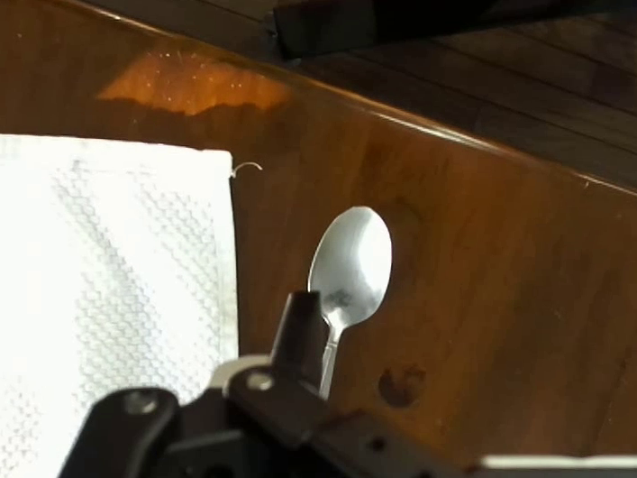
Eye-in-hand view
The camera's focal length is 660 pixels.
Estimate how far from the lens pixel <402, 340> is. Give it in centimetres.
29.8 cm
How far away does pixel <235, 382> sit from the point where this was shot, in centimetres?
11.6 cm
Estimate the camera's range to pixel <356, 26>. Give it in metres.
1.006 m
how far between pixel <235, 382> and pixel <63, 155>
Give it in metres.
0.204 m
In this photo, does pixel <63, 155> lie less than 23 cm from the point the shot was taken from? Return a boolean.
false
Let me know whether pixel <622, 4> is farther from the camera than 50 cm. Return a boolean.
true
